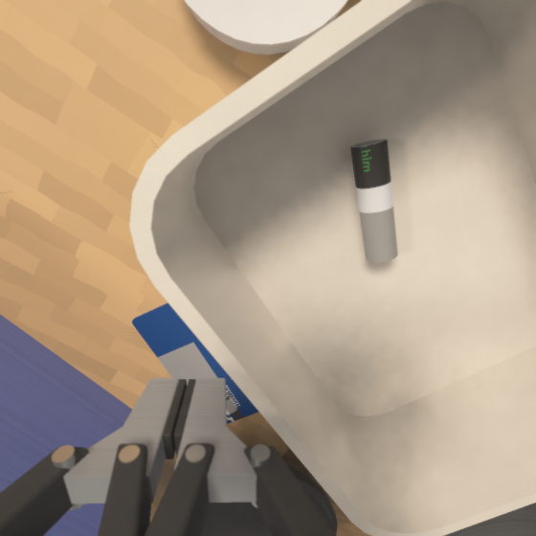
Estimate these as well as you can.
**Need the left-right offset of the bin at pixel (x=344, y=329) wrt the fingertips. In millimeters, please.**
I'd say 67 mm right.

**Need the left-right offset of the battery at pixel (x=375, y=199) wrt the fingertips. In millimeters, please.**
I'd say 70 mm right.

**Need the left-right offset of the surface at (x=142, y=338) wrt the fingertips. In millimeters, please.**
I'd say 40 mm left.

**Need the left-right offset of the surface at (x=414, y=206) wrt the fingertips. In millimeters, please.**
I'd say 93 mm right.

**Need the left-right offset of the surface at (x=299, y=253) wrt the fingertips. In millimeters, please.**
I'd say 42 mm right.

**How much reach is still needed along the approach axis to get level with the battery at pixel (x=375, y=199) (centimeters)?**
5.3 cm along the approach axis.

